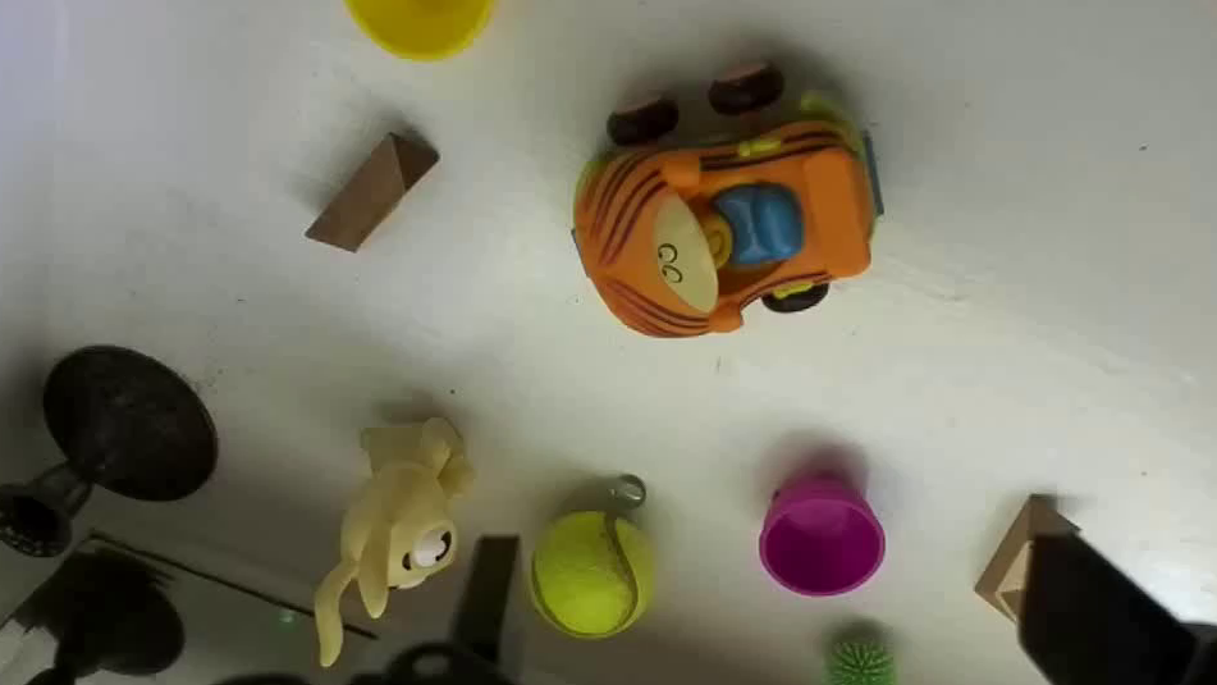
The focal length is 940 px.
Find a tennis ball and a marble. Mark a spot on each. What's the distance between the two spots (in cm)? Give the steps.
Tennis ball: pixel (590, 572), depth ≈ 45.2 cm
Marble: pixel (626, 492), depth ≈ 49.1 cm
Offset in the image plane ≈ 4.1 cm
Depth offset = 49.1 - 45.2 = 3.9 cm
Straight-line distance = sqrt(offset in the image plane^2 + depth offset^2) = sqrt(4.1^2 + 3.9^2) = 5.7 cm
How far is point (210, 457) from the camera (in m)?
0.514
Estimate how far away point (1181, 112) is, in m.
0.359
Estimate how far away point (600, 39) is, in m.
0.375
